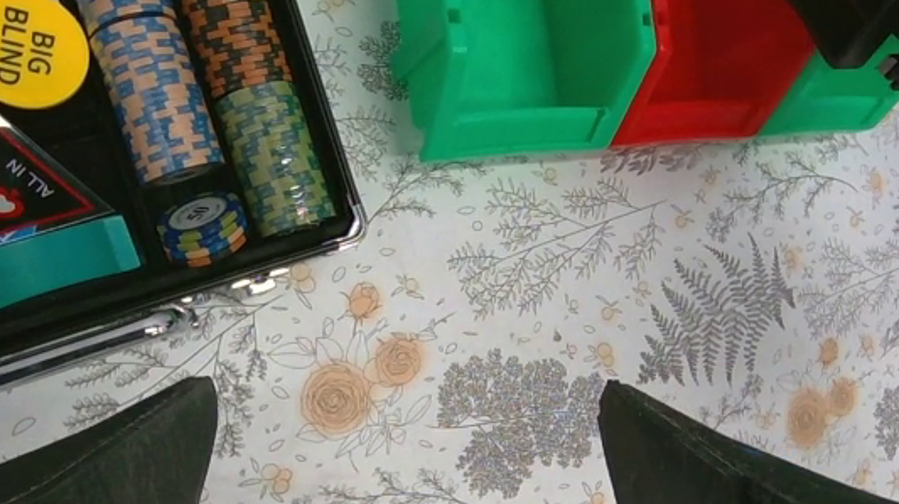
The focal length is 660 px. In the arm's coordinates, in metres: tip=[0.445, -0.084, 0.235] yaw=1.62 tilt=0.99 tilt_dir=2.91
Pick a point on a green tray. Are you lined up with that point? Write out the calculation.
Green tray: pixel (525, 51)
Going straight down, the gripper lands at: (254, 373)
Error right in the image ~ 0.158 m
Error up in the image ~ 0.195 m
Image right, in the arm's axes = (cos(yaw), sin(yaw)) = (cos(1.62), sin(1.62)) = (-0.049, 0.999)
Image up, in the arm's axes = (-sin(yaw), cos(yaw)) = (-0.999, -0.049)
Move = error right * image right + error up * image up = 0.158 * (-0.049, 0.999) + 0.195 * (-0.999, -0.049) = (-0.203, 0.148) m
New position = tip + move = (0.445, -0.084) + (-0.203, 0.148) = (0.242, 0.064) m
Length of the move = sqrt((-0.203)**2 + 0.148**2) = 0.251 m
Lined up (within 0.02 m)? 0.251 >= 0.02, so no
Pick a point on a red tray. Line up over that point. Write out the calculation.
Red tray: pixel (736, 46)
Going straight down, the gripper lands at: (254, 373)
Error right in the image ~ 0.297 m
Error up in the image ~ 0.211 m
Image right, in the arm's axes = (cos(yaw), sin(yaw)) = (cos(1.62), sin(1.62)) = (-0.049, 0.999)
Image up, in the arm's axes = (-sin(yaw), cos(yaw)) = (-0.999, -0.049)
Move = error right * image right + error up * image up = 0.297 * (-0.049, 0.999) + 0.211 * (-0.999, -0.049) = (-0.225, 0.286) m
New position = tip + move = (0.445, -0.084) + (-0.225, 0.286) = (0.220, 0.202) m
Length of the move = sqrt((-0.225)**2 + 0.286**2) = 0.364 m
Lined up before moving (within 0.02 m)? 0.364 >= 0.02, so no
